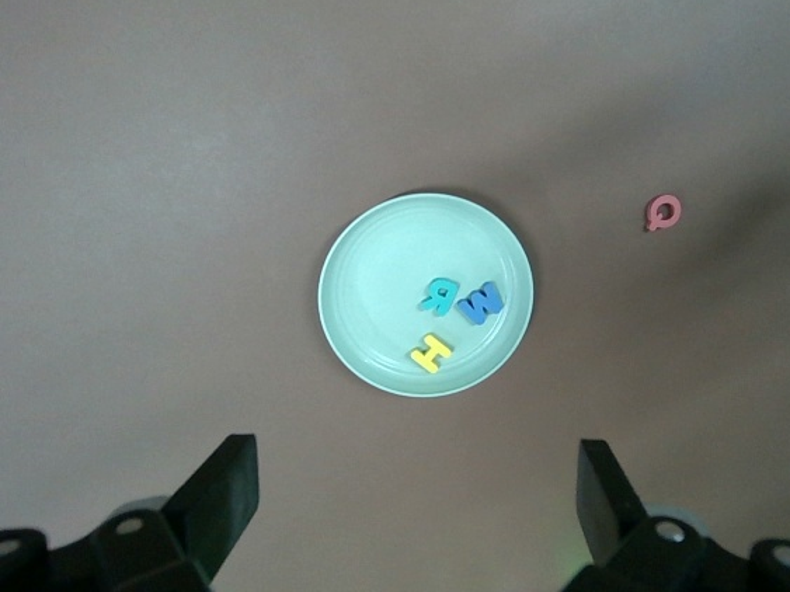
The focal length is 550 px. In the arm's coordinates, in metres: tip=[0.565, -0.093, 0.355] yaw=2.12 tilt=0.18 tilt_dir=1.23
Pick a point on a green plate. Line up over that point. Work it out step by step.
Green plate: pixel (413, 240)
Going straight down, the gripper lands at: (398, 242)
Offset right in the picture: about 0.014 m
Offset up in the picture: about 0.001 m
Picture right, in the arm's axes = (cos(yaw), sin(yaw)) = (cos(2.12), sin(2.12)) = (-0.522, 0.853)
Picture up, in the arm's axes = (-sin(yaw), cos(yaw)) = (-0.853, -0.522)
Move = offset right * picture right + offset up * picture up = 0.014 * (-0.522, 0.853) + 0.001 * (-0.853, -0.522) = (-0.008, 0.011) m
New position = tip + move = (0.565, -0.093) + (-0.008, 0.011) = (0.557, -0.082) m
Length of the move = sqrt((-0.008)^2 + 0.011^2) = 0.014 m
Lined up already (within 0.02 m)? 0.014 < 0.02, so yes
